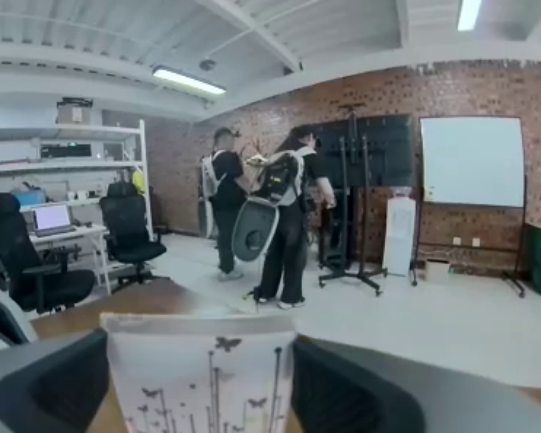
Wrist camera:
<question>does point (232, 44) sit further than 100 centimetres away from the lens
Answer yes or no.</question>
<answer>yes</answer>
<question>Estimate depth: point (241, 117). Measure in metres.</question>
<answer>I'd say 3.492 metres.</answer>
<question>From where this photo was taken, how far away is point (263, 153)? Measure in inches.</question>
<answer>I'd estimate 132.8 inches.</answer>
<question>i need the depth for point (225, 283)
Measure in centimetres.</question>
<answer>223.1 centimetres.</answer>
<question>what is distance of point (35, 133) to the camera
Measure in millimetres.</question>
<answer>1352 millimetres or so.</answer>
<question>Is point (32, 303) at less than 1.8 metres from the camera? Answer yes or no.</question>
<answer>yes</answer>
